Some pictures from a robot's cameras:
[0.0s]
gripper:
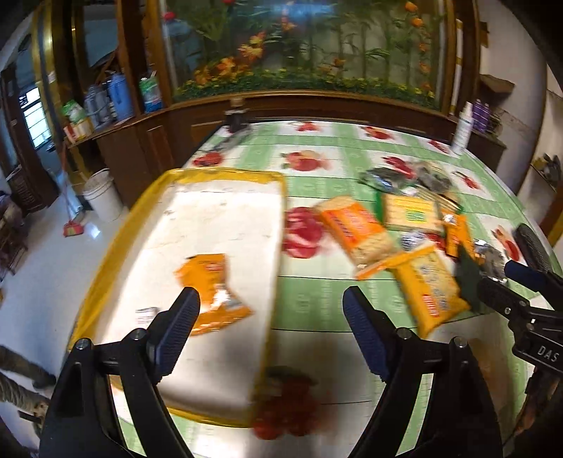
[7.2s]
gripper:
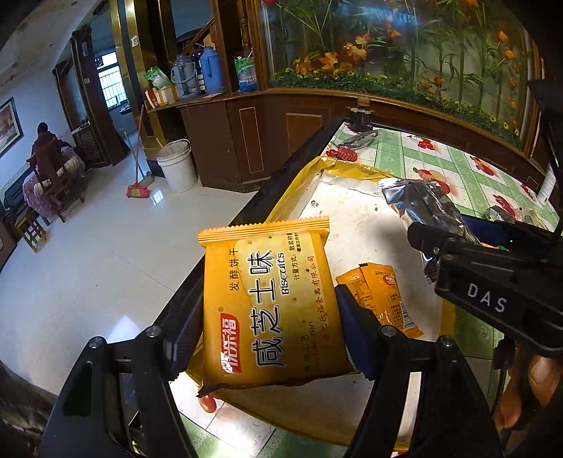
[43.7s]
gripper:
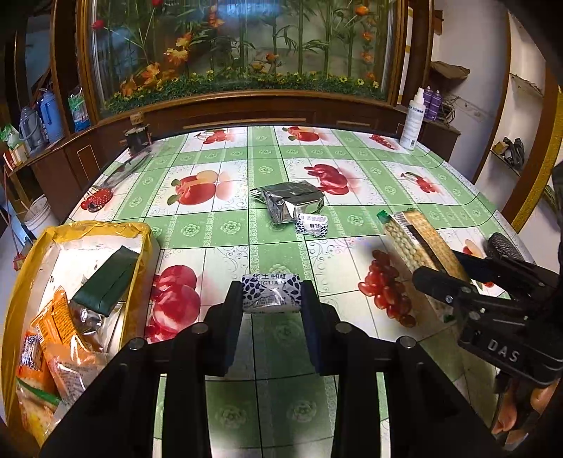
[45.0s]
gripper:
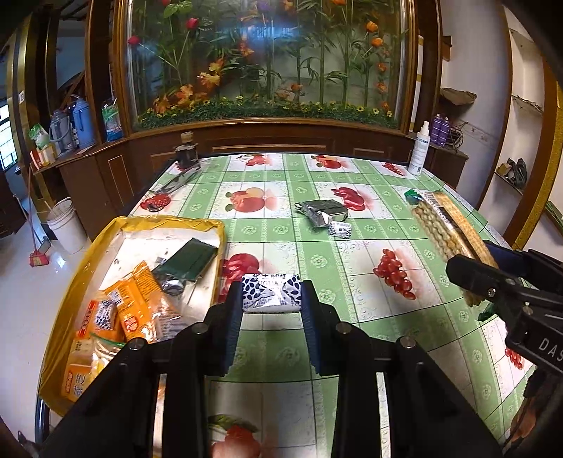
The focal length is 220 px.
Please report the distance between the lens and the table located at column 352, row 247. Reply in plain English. I'd say 306 mm.
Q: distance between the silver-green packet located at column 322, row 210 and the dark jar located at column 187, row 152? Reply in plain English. Around 381 mm, point to point.
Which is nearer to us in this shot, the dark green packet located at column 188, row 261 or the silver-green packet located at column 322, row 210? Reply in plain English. Going with the dark green packet.
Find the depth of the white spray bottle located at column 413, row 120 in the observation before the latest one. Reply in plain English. Close to 401 mm.
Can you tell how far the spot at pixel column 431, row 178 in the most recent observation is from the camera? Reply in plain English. 512 mm from the camera.
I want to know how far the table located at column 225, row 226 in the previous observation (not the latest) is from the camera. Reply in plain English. Roughly 249 mm from the viewpoint.
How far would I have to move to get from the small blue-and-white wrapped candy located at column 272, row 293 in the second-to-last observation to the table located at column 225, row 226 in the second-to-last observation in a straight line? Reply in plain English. Just about 152 mm.
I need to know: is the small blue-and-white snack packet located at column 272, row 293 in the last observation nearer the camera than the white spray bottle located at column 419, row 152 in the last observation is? Yes
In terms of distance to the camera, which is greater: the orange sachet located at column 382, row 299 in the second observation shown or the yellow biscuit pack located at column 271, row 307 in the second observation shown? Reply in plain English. The orange sachet is further.
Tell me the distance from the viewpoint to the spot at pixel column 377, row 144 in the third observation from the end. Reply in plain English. 420 mm from the camera.
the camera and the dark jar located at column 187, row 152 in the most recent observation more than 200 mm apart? Yes
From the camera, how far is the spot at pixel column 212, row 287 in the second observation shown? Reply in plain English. Approximately 104 mm.
